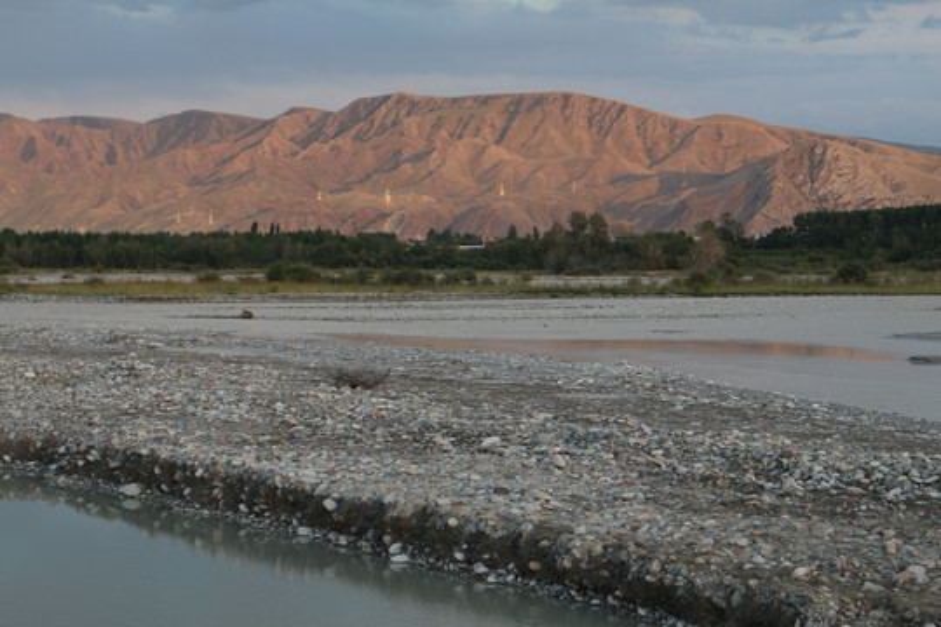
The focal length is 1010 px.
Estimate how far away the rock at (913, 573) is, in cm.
878.9
